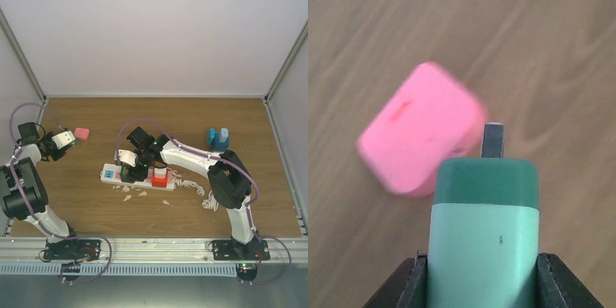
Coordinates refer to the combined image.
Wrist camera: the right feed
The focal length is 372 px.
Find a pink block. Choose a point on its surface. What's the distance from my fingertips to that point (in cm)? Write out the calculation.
Where the fingertips would meet: at (482, 279), depth ≈ 9.5 cm
Pink block: at (419, 143), depth ≈ 19.4 cm
Ahead = object depth - fingertip depth = 19.4 - 9.5 = 9.9 cm
Right of the fingertips ≈ -3.2 cm
Down from the fingertips ≈ -3.6 cm
Total distance = √(ahead² + right² + down²) = √(9.9² + (-3.2)² + (-3.6)²) = 11.0 cm
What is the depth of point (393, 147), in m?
0.200
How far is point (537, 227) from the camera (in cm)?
8.7
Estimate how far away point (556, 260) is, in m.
0.084
